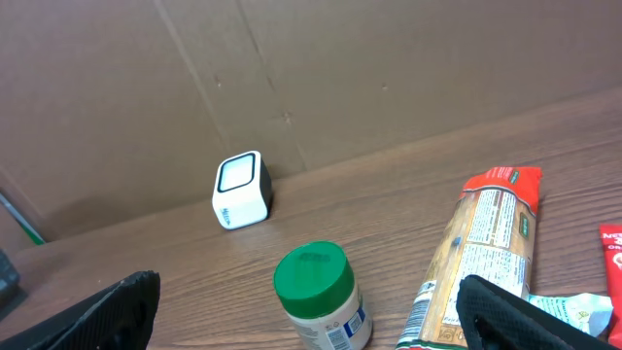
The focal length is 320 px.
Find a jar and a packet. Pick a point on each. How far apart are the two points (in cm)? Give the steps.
Jar: at (316, 286), depth ≈ 24.2 cm
Packet: at (484, 248), depth ≈ 25.9 cm
Difference in the image plane ≈ 14.2 cm
Depth difference = 25.9 − 24.2 = 1.7 cm
Total distance = √(difference in the image plane² + depth difference²) = √(14.2² + 1.7²) = 14.3 cm
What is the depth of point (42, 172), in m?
0.784
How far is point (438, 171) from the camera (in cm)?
47.7
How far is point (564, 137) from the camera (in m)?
0.436
